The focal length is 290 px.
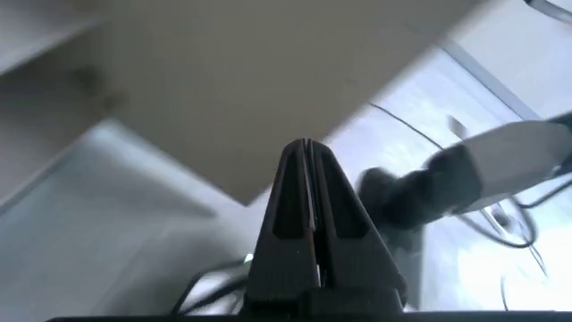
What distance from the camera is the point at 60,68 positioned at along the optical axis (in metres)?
0.587

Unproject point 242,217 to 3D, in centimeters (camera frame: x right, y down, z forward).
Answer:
(-12.7, 15.9, 86.8)

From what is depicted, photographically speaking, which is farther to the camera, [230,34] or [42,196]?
[42,196]

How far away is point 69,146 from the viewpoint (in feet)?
1.988

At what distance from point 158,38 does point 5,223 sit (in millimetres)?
498

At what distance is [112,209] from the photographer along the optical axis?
0.688 m

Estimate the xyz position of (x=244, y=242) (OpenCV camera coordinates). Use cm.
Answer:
(-11.9, 22.7, 84.2)

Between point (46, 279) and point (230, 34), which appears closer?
point (230, 34)

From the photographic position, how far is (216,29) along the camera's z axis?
0.406m

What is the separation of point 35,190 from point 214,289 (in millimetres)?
463

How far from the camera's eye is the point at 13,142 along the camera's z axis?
55.6 centimetres

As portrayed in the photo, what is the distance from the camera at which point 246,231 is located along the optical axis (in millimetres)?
858

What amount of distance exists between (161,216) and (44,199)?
0.244 m

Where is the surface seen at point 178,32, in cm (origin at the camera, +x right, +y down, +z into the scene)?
(-15.9, -19.5, 42.9)

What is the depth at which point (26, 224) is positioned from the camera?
0.595m

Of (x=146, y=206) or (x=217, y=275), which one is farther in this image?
(x=146, y=206)

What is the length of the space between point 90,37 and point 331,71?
415 millimetres

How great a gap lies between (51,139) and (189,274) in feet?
1.407

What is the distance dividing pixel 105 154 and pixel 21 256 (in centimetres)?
27.2

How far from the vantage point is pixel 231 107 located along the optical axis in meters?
0.518

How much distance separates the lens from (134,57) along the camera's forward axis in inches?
19.47
